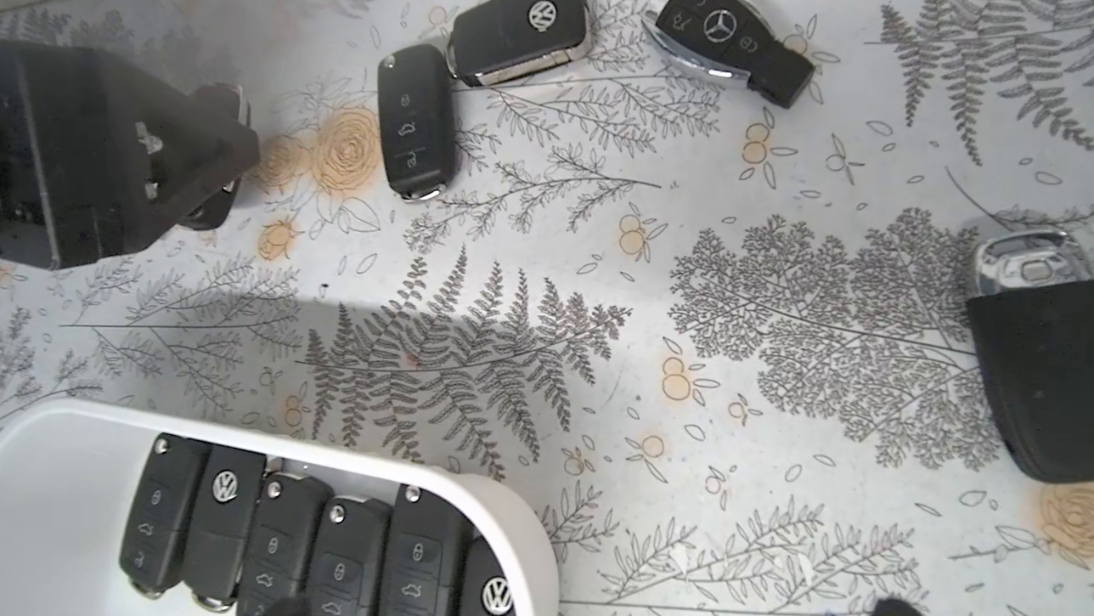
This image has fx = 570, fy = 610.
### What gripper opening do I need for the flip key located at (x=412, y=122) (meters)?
0.036 meters

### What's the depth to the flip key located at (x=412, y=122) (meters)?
0.261 meters

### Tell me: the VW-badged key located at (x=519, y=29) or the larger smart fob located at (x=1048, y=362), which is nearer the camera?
The larger smart fob

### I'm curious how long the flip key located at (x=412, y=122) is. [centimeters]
6.7 centimeters

